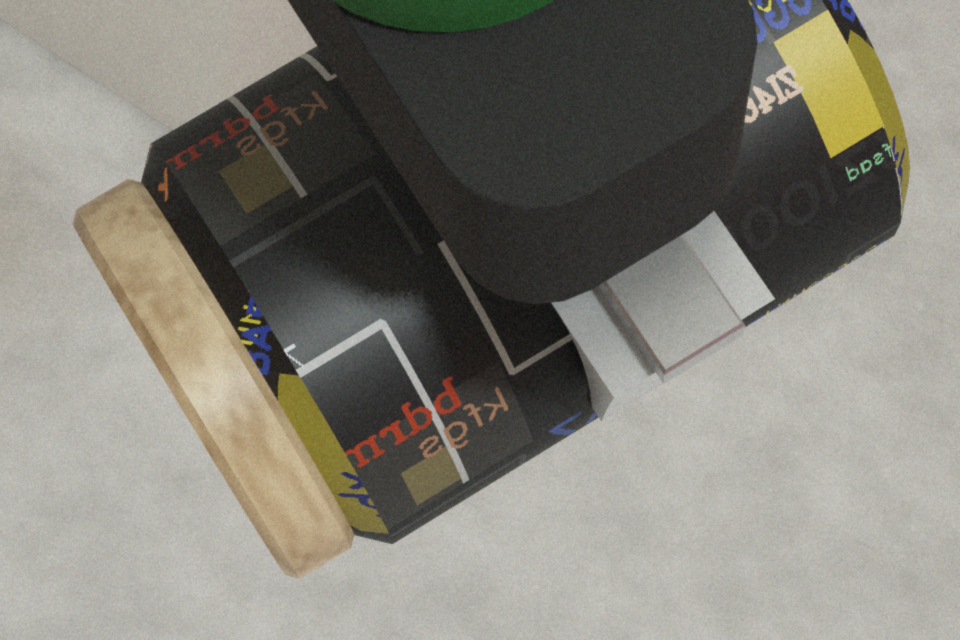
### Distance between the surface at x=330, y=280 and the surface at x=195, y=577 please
About 132.0 centimeters.

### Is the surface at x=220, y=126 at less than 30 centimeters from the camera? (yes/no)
No.

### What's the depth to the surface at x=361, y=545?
About 175.1 centimeters.

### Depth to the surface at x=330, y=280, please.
About 40.7 centimeters.

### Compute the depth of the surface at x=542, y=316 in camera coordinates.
About 41.5 centimeters.

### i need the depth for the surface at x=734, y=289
About 34.9 centimeters.

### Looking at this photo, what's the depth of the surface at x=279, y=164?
About 41.5 centimeters.

